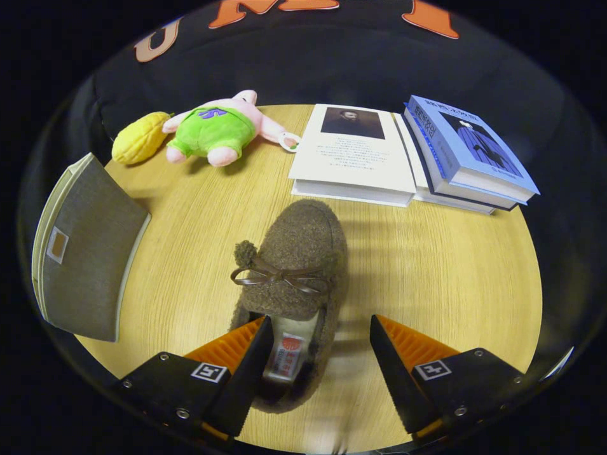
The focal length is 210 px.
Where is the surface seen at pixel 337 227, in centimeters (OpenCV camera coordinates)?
(3.2, 0.0, 19.6)

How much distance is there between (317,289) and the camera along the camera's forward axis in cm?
14.5

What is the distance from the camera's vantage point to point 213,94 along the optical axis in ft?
1.59

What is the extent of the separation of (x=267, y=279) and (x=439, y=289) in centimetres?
20.3

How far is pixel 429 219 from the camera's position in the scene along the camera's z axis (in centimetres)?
25.4

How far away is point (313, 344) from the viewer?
13.0cm

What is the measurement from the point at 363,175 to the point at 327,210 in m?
0.10

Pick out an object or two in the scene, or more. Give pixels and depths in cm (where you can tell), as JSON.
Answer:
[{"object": "table", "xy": [449, 278], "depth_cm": 20.8}, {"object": "brown fuzzy shoe", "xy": [294, 272], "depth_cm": 15.3}, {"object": "grey storage box", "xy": [84, 253]}]

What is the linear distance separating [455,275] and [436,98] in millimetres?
530

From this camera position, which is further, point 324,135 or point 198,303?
point 324,135

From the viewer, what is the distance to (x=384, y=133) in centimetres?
31.3

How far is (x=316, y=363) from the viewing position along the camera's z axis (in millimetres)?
121

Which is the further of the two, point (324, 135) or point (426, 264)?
point (324, 135)

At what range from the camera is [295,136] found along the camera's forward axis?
1.135 ft

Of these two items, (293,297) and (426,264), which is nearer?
(293,297)

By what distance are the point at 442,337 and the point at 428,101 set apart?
44.5 cm

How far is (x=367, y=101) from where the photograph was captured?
1.485ft

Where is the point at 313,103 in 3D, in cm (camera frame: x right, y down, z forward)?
(1.8, -40.2, 49.3)
